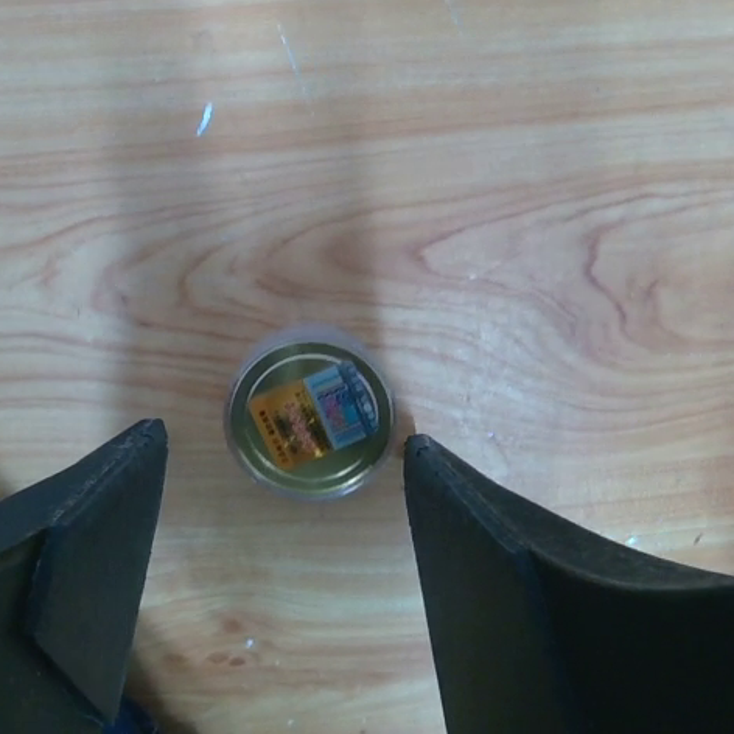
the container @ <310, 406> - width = 0.038 m
